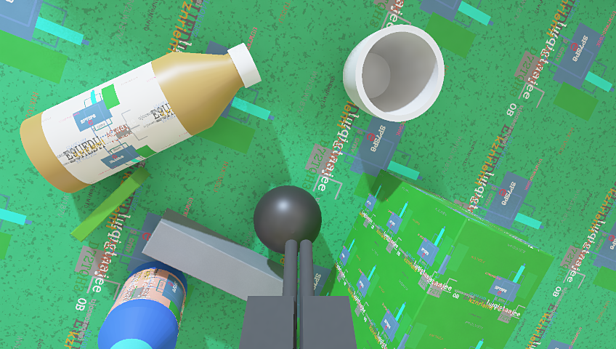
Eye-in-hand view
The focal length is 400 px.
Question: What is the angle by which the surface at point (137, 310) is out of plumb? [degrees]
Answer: 31 degrees

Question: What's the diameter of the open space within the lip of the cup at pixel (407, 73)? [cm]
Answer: 6 centimeters

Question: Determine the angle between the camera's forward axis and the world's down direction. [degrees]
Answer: 17 degrees

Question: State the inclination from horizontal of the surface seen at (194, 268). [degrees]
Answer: 0 degrees

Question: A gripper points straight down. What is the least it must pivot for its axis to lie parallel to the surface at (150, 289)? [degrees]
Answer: 0 degrees

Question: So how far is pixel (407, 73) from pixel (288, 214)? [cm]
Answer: 15 centimeters

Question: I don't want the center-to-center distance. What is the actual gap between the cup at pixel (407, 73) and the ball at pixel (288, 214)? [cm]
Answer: 8 centimeters

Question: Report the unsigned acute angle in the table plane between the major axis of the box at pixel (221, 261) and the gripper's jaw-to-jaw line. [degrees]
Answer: 32 degrees

